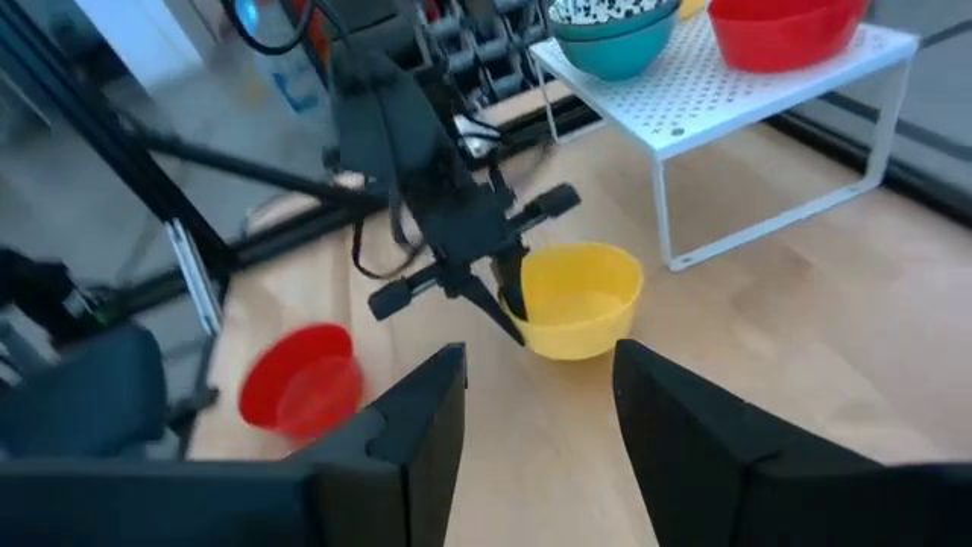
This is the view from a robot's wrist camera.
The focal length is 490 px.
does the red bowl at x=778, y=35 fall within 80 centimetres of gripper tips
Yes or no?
Yes
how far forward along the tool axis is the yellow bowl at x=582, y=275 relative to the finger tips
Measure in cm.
Estimated 30.6 centimetres.
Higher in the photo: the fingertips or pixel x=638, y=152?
In the photo, pixel x=638, y=152 appears higher than the fingertips.
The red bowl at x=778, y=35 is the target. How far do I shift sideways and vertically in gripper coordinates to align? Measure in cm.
The alignment correction needed for the red bowl at x=778, y=35 in the gripper's frame is 20.9 centimetres to the right and 9.7 centimetres up.
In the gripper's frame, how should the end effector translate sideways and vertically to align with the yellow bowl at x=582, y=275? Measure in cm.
It's 7.0 centimetres to the right and 9.4 centimetres down.
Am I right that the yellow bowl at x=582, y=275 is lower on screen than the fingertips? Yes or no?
No.
